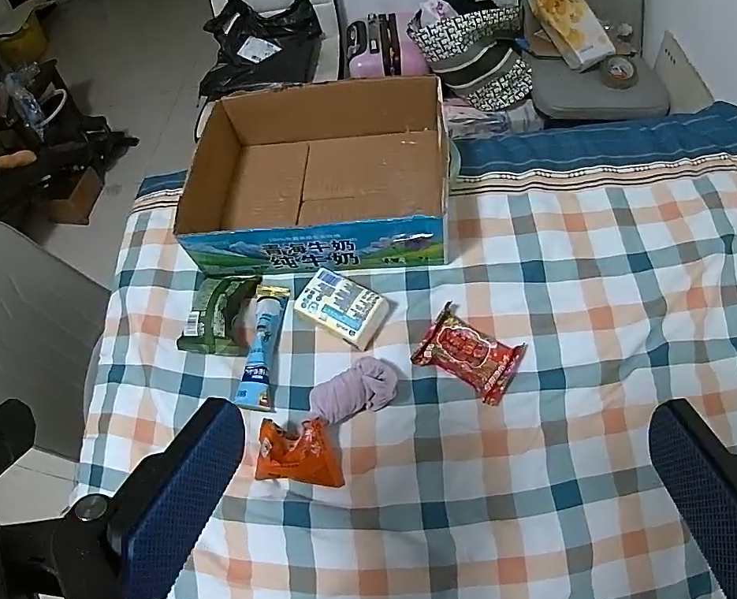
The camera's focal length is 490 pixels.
1. Between the orange packet seen at (299, 452) and the yellow-and-blue pack seen at (341, 310), how far is it?
Options: 0.163 metres | 0.076 metres
0.163 metres
2. The open cardboard box seen at (324, 169): how much farther than the red packet seen at (467, 353)?
Options: 0.177 metres | 0.095 metres
0.177 metres
3. How far is the green packet seen at (217, 314) from me, looking through this camera?
Options: 0.552 metres | 0.272 metres
0.552 metres
4. is the rolled lilac cloth seen at (357, 391) closer than 0.2 metres to the camera
Options: No | Yes
No
5. Estimate the true distance between pixel (131, 229) and the red packet seen at (467, 353).
Options: 0.544 metres | 0.367 metres
0.544 metres
6. Estimate how far from the lens the blue tube seen at (260, 355) is.
Options: 0.542 metres | 0.849 metres
0.542 metres
